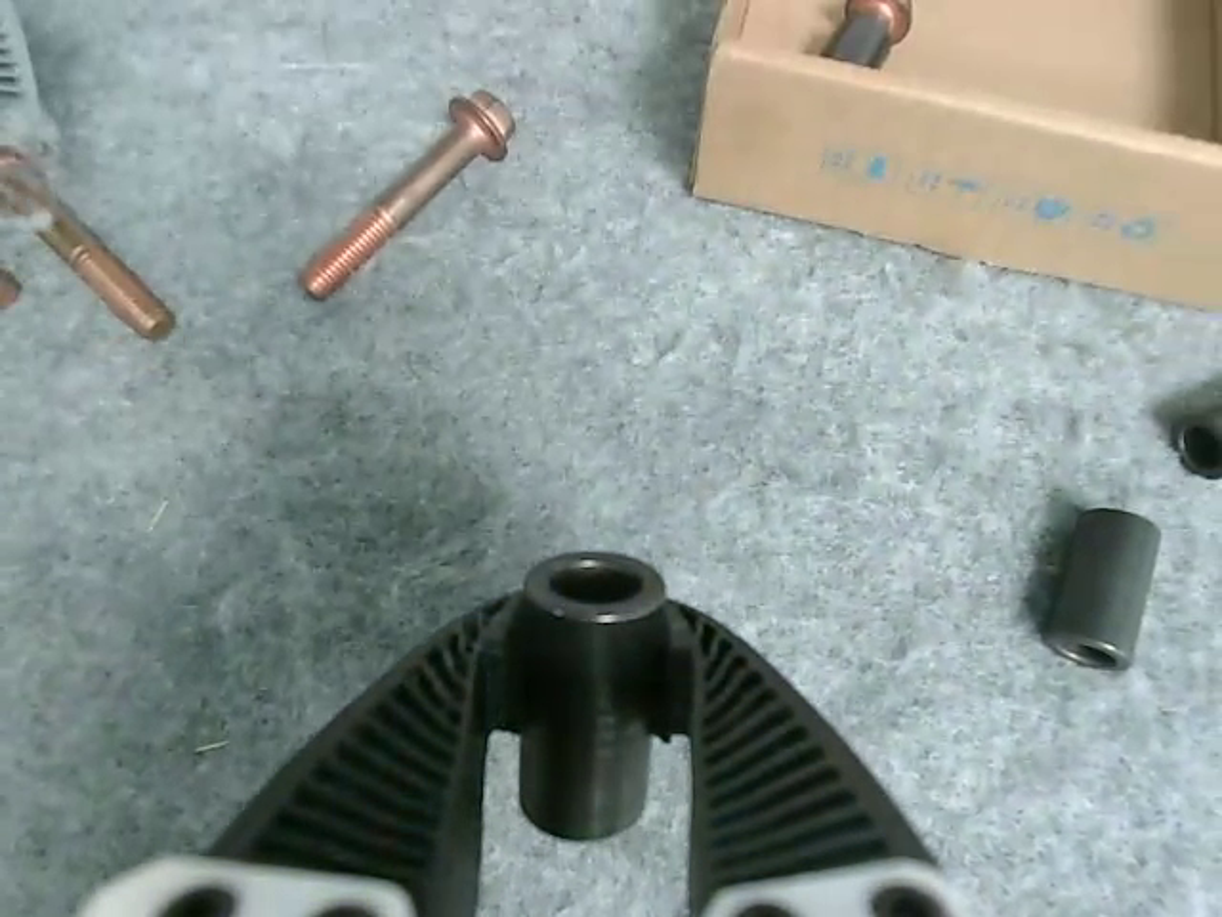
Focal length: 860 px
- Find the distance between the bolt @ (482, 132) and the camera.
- 23.9 centimeters
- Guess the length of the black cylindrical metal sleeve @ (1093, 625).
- 3.6 centimeters
